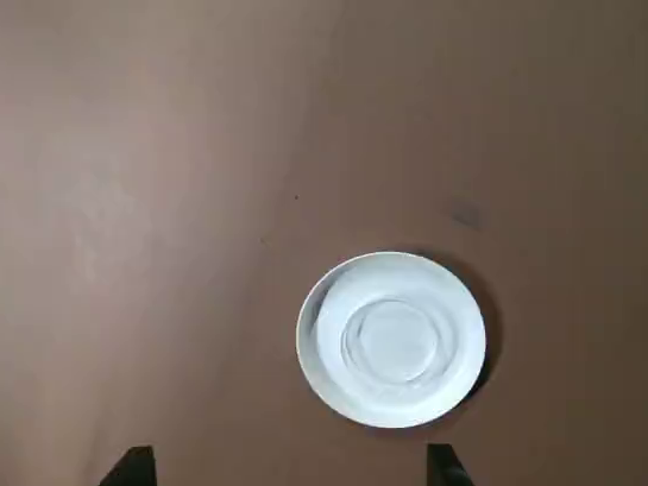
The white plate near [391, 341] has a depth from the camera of 0.464 m.
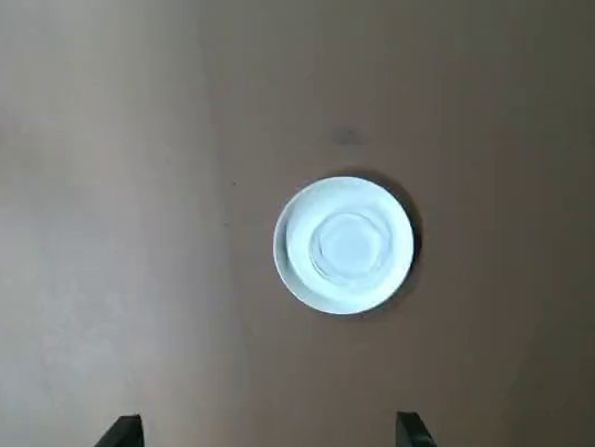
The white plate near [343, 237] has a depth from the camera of 0.579 m.
